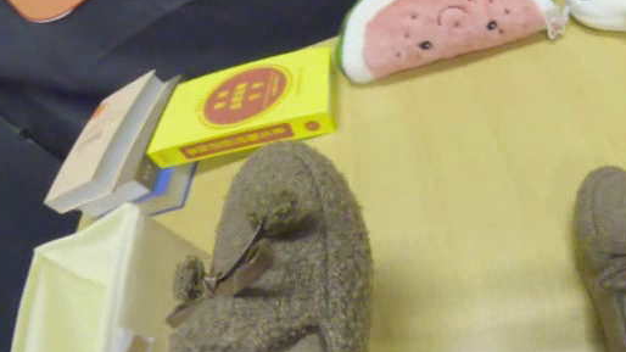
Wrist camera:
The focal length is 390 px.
nearest to cam (the surface at x=479, y=104|the tabletop near x=485, y=157) - the tabletop near x=485, y=157
front-most of the surface at x=515, y=14, the surface at x=328, y=61 - the surface at x=515, y=14
point-to-point distance the surface at x=479, y=104–the tabletop near x=485, y=157 - 3.9 inches
the surface at x=369, y=219 z distance from camera - 15.1 inches
